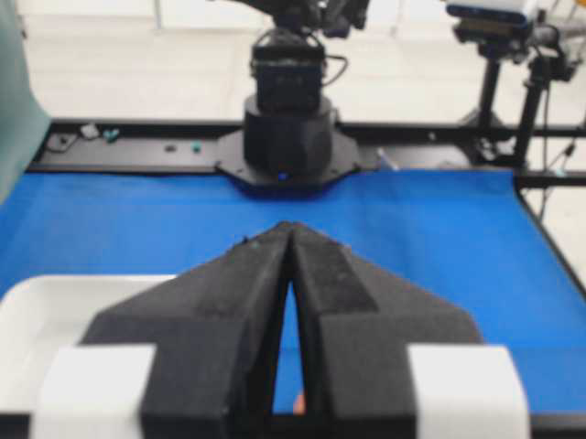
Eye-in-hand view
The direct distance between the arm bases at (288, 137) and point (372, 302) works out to 66.8 cm.
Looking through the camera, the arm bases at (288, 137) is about 74.9 cm away.
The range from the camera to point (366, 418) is 6.9 cm.
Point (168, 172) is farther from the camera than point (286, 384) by 30.2 cm.
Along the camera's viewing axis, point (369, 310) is 8.6 cm out.
